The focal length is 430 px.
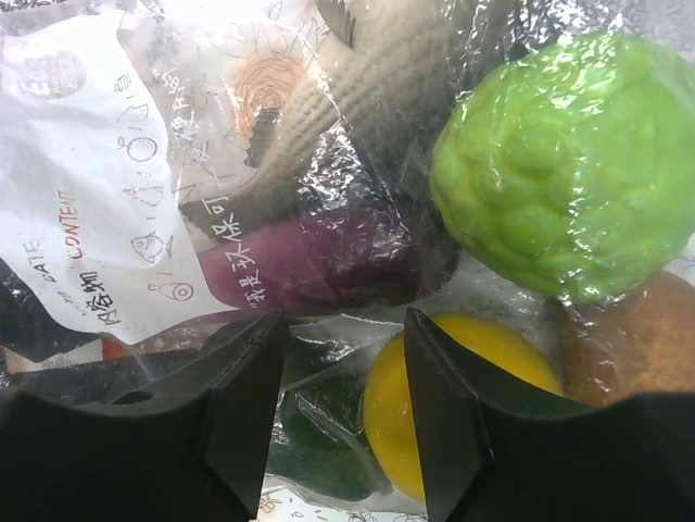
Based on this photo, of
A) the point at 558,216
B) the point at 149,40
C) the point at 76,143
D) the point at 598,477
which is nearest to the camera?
the point at 598,477

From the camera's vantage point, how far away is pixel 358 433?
0.180m

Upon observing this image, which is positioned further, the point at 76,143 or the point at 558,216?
the point at 76,143

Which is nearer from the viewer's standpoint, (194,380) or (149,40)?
(194,380)

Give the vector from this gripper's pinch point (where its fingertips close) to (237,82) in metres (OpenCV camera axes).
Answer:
(-0.050, -0.104, 0.047)

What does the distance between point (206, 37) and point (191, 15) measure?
0.041 feet

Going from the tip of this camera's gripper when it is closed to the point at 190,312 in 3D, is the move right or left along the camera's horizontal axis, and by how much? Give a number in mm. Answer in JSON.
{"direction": "left", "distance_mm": 57}

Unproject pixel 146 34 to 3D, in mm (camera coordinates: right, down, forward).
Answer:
(-98, -112, 204)

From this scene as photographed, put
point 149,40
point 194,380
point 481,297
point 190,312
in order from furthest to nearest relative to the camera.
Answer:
point 149,40 → point 481,297 → point 190,312 → point 194,380

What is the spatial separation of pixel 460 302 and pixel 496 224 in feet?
0.251

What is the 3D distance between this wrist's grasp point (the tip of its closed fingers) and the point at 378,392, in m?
0.031

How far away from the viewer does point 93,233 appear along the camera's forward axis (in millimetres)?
140

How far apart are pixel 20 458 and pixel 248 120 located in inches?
7.26

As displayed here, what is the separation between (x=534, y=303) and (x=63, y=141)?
18.5 cm

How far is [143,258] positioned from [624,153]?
0.477 ft

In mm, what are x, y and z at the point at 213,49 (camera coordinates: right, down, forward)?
(-63, -100, 197)

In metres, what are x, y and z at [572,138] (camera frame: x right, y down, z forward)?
(0.055, -0.031, 0.103)

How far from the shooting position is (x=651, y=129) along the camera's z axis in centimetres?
10.1

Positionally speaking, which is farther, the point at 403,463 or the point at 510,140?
the point at 403,463

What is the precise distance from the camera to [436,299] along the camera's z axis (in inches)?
7.42

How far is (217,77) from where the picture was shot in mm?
199

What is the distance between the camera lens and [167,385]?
0.083 m

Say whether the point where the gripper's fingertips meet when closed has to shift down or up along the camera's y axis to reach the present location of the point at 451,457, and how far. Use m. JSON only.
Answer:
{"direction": "down", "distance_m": 0.019}

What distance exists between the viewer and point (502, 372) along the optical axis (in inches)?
3.56

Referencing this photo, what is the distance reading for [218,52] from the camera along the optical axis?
0.196 metres

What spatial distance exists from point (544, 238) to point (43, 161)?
0.153 meters

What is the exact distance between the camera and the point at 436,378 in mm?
98
